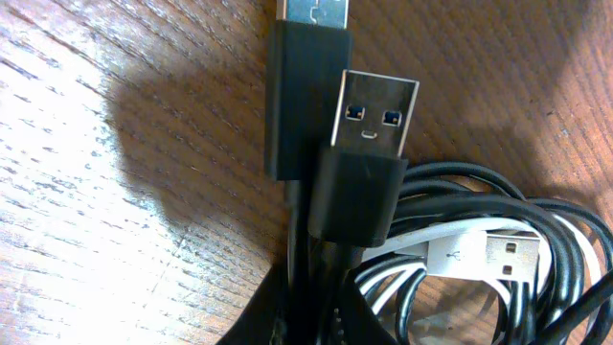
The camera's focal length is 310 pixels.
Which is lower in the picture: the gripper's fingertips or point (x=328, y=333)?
Point (x=328, y=333)
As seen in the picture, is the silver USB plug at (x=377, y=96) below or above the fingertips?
Above
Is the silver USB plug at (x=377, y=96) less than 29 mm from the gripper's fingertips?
No
